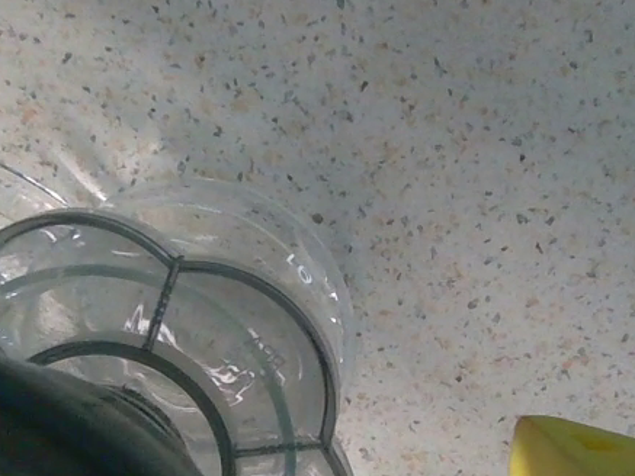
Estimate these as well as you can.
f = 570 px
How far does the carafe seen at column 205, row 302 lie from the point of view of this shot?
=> around 99 millimetres
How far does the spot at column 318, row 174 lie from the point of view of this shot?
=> around 199 millimetres
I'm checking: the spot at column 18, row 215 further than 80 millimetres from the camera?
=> yep
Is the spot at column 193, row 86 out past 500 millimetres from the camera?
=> nope
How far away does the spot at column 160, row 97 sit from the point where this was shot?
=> around 197 millimetres
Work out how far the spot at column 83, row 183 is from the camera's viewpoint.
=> around 201 millimetres
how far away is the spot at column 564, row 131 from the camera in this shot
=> around 195 millimetres
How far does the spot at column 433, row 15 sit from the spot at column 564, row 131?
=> around 60 millimetres
